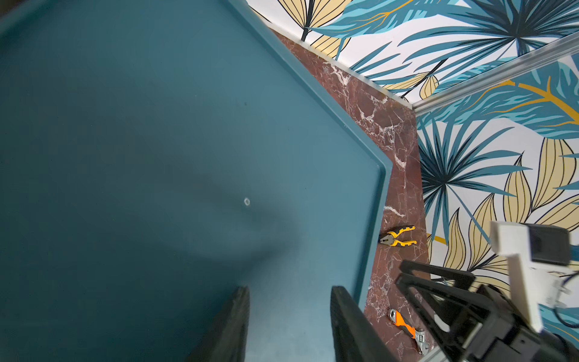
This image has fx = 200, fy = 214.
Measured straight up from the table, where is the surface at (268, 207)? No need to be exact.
approximately 0 millimeters
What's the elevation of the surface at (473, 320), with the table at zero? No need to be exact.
approximately 19 millimeters
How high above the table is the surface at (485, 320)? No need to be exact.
approximately 28 millimeters
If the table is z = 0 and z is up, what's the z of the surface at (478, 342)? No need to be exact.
approximately 22 millimeters
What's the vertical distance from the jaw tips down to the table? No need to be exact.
approximately 22 millimeters
